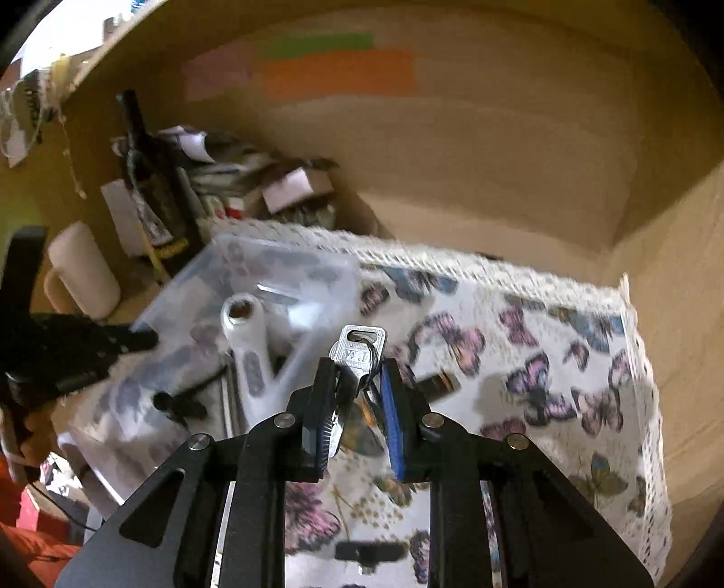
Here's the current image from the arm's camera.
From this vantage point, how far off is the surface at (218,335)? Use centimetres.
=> 27.1 centimetres
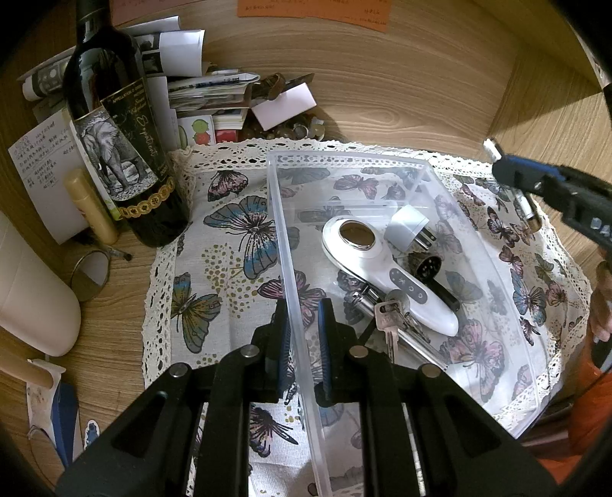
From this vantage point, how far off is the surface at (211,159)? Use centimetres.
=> 22.9 centimetres
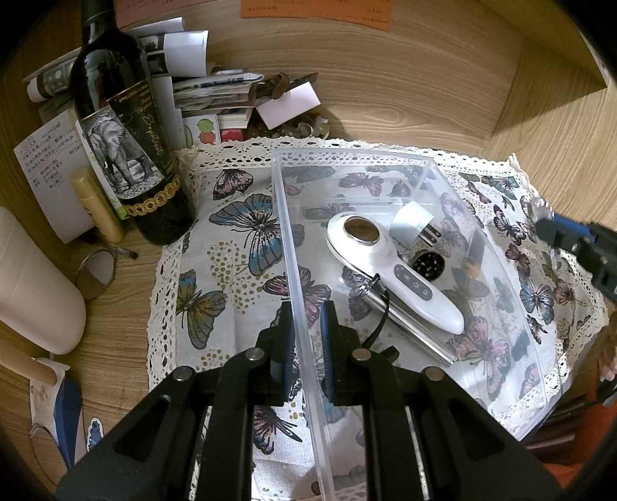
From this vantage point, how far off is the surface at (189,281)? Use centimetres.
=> 18.9 centimetres
